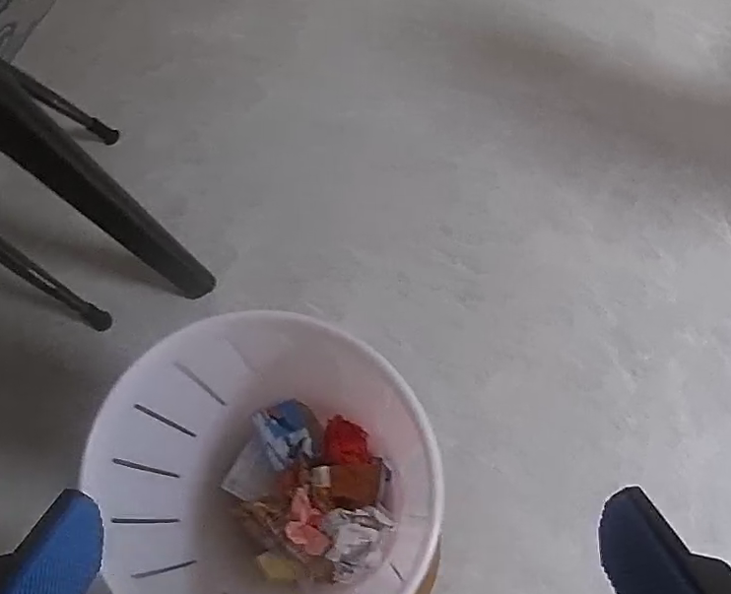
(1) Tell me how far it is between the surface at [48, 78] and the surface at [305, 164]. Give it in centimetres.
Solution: 73.9 cm
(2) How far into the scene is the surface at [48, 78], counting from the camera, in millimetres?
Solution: 1260 mm
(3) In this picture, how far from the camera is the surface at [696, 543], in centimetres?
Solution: 77.9 cm
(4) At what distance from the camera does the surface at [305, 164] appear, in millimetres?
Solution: 1079 mm
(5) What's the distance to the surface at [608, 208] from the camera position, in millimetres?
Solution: 993 mm
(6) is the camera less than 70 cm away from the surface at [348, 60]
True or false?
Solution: False
